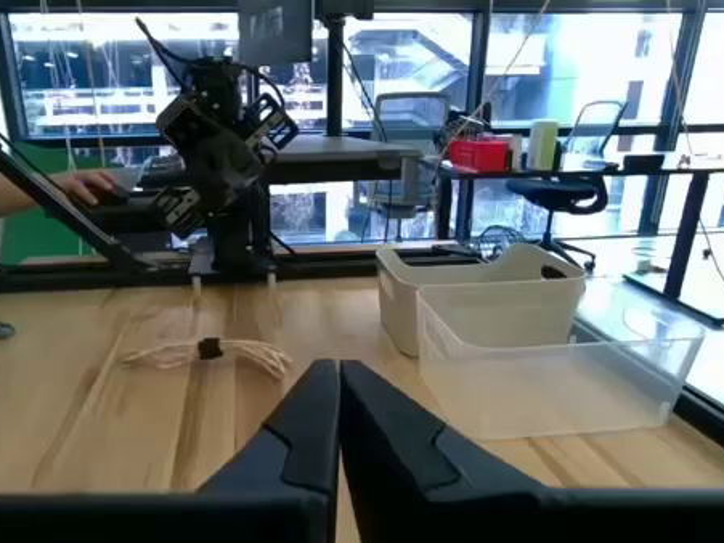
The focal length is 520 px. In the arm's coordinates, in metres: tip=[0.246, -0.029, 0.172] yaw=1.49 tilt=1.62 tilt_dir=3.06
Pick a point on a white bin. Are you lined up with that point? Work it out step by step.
White bin: at (525, 379)
Spot straight below the gripper: below the picture
Error right in the picture: about 0.157 m
Error up in the picture: about 0.244 m
Picture right, in the arm's axes = (cos(yaw), sin(yaw)) = (cos(1.49), sin(1.49)) = (0.081, 0.997)
Picture up, in the arm's axes = (-sin(yaw), cos(yaw)) = (-0.997, 0.081)
Move = error right * picture right + error up * picture up = 0.157 * (0.081, 0.997) + 0.244 * (-0.997, 0.081) = (-0.231, 0.176) m
New position = tip + move = (0.246, -0.029) + (-0.231, 0.176) = (0.015, 0.147) m
Distance to move = sqrt((-0.231)^2 + 0.176^2) = 0.290 m
Lined up (within 0.02 m)? 0.290 >= 0.02, so no
